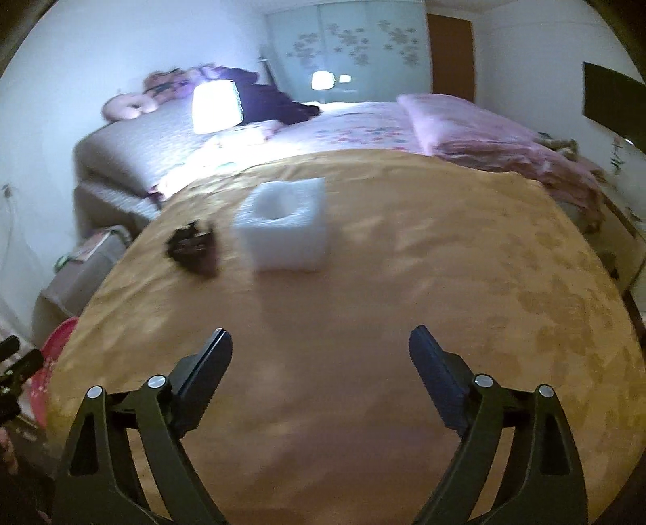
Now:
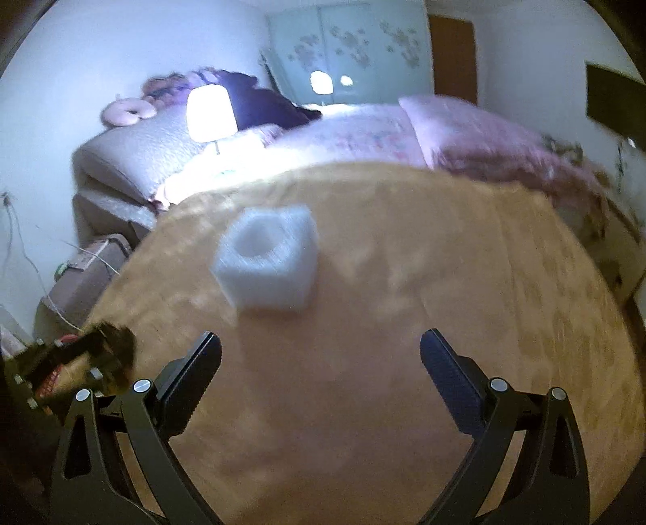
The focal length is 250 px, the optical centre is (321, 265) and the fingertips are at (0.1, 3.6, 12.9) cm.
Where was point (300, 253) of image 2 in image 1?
[315, 217]
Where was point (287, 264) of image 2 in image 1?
[304, 225]
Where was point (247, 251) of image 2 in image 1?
[267, 215]
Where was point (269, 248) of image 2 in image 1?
[287, 213]
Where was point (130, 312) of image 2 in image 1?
[141, 282]
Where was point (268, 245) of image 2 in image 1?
[286, 210]
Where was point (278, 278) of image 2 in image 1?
[299, 236]
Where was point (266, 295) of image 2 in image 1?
[285, 254]
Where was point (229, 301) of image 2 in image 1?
[248, 262]
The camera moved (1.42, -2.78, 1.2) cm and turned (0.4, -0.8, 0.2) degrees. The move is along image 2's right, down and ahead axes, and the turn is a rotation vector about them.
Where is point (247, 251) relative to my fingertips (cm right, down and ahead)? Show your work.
Match in image 1: (267, 215)
Lens distortion: small
Corrected for the turn = (267, 215) rotated by (-0.4, 0.8, -0.2) degrees = (271, 217)
Shift in y = 217 - 251 = -34 px
Pixels from centre = 217 - 265 = -48 px
Depth = (focal length · move down - pixels from centre · move ahead) / shift = (250 · (-2.78) - (-48) · 1.2) / (-34) = (-695 - (-57.6)) / (-34) = -637.4 / (-34) = 18.7 cm
Right of the camera ≈ -5.7 cm
Down from the camera ≈ -1.1 cm
From the fingertips = (right, down, depth) - fingertips = (-5.7, -1.1, 18.7) - (0.1, 3.6, 12.9) = (-5.8, -4.7, 5.8) cm
Between the fingers? no
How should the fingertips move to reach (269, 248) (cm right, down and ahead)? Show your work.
Match in image 1: (287, 213)
Lens distortion: small
Corrected for the turn = (287, 213) rotated by (-0.4, 0.8, -0.2) degrees = (290, 215)
Shift in y = 215 - 248 = -33 px
Pixels from centre = 215 - 265 = -50 px
Depth = (focal length · move down - pixels from centre · move ahead) / shift = (250 · (-2.78) - (-50) · 1.2) / (-33) = (-695 - (-60)) / (-33) = -635 / (-33) = 19.2 cm
Right of the camera = (x - centre x) · depth / focal length = (269 - 321) · 19.2 / 250 = -4.0 cm
Down from the camera = (y - centre y) · depth / focal length = (248 - 265) · 19.2 / 250 = -1.3 cm
From the fingertips = (right, down, depth) - fingertips = (-4.0, -1.3, 19.2) - (0.1, 3.6, 12.9) = (-4.1, -4.9, 6.3) cm
Between the fingers? no
